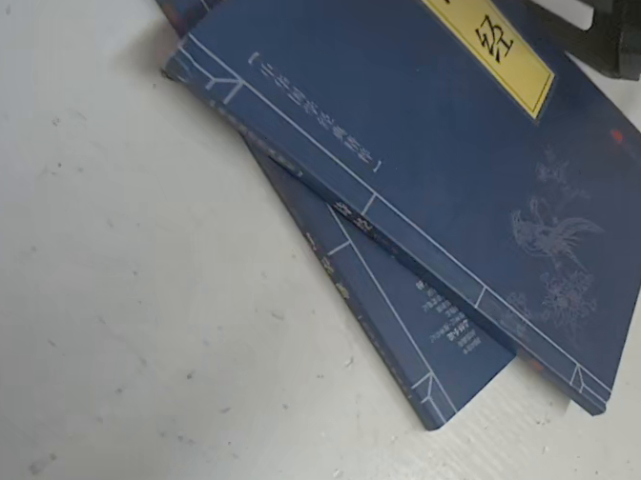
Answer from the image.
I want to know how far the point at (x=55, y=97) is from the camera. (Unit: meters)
0.215 meters
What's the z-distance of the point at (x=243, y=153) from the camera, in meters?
0.234 meters
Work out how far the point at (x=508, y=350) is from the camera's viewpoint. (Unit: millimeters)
246 millimeters
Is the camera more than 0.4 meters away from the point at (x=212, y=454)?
no
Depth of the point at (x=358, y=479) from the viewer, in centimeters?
21.2 centimeters
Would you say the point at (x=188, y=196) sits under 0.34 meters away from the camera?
yes
